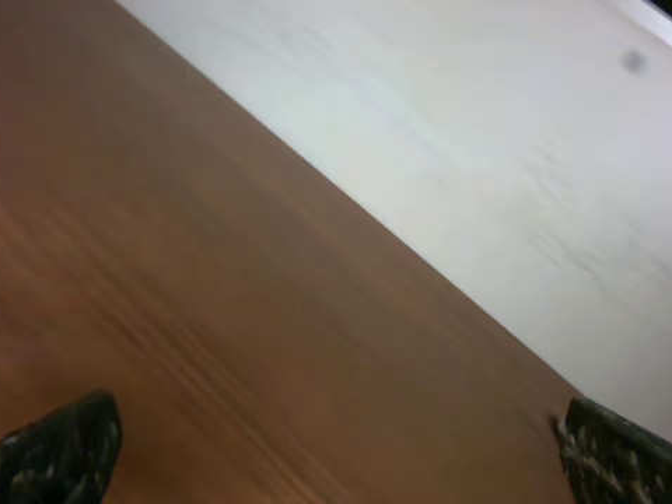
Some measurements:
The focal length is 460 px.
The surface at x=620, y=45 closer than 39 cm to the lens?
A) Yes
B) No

B

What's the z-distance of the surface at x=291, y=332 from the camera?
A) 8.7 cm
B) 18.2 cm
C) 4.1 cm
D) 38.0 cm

D

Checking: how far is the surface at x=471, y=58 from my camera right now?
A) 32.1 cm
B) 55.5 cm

B

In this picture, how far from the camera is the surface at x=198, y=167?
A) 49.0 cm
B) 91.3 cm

A

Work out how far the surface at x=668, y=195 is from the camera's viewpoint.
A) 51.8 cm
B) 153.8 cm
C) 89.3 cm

A

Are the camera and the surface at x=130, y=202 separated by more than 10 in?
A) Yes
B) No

A

